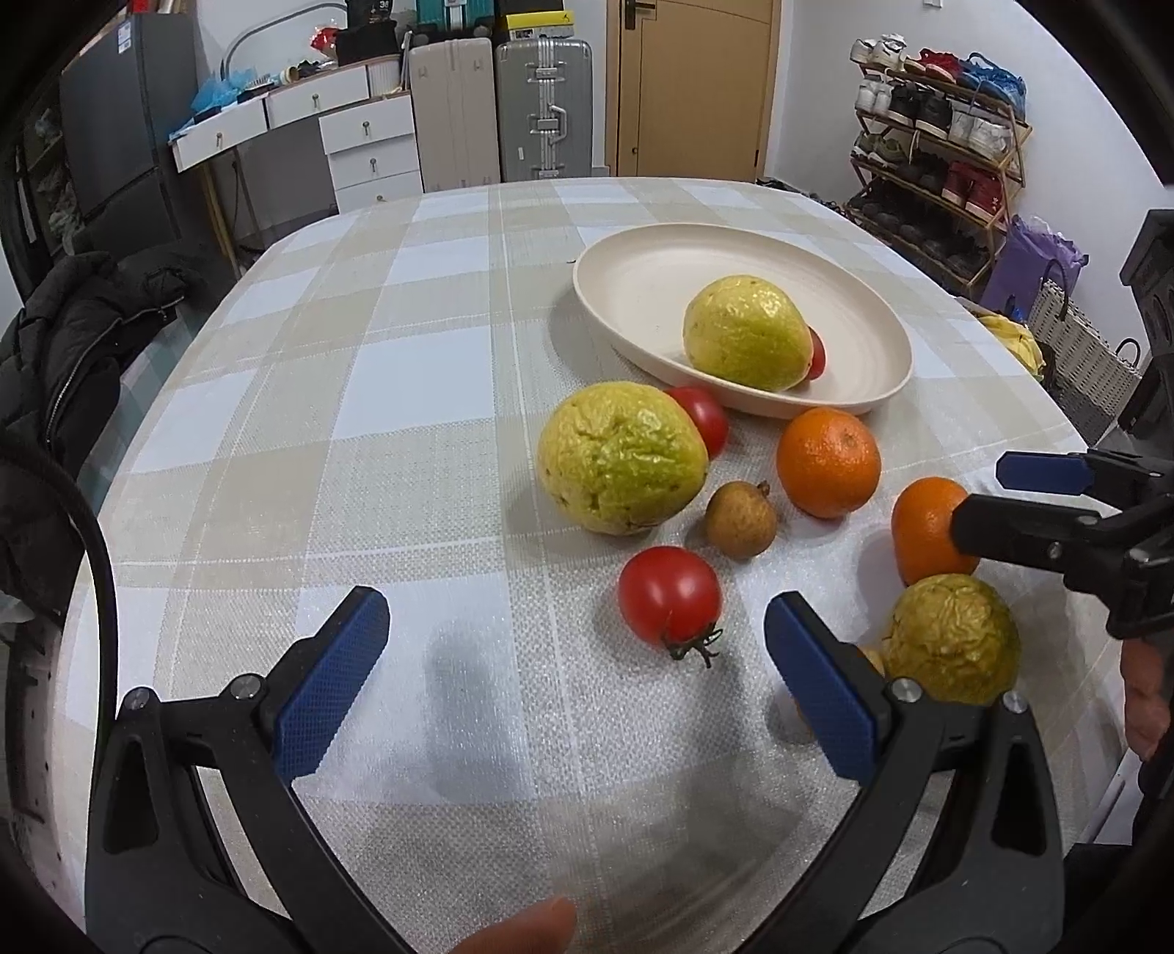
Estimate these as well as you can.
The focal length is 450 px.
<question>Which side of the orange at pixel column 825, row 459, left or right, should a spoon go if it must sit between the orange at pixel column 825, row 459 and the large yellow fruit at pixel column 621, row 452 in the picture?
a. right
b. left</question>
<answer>b</answer>
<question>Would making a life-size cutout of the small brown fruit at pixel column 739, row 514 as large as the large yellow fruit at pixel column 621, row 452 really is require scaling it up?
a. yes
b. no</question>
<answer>a</answer>
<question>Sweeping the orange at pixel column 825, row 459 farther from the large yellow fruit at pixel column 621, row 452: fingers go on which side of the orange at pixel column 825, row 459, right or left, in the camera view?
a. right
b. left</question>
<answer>b</answer>
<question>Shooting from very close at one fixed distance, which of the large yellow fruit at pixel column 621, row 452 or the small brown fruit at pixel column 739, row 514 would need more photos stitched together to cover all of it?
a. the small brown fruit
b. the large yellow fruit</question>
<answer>b</answer>
